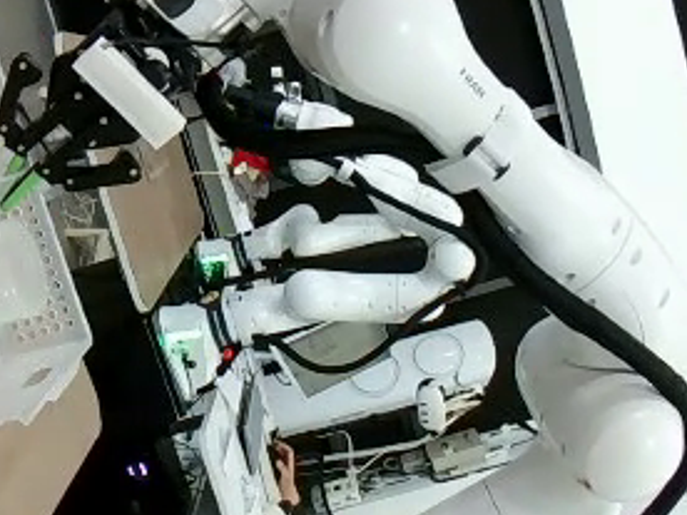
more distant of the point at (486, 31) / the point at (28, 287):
The point at (486, 31)
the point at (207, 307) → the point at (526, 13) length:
3.2 m
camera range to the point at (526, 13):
4.6 m
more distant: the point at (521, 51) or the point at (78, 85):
The point at (521, 51)
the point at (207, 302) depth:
2.0 m
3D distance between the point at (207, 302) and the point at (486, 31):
3.1 m
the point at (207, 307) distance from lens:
2.0 m
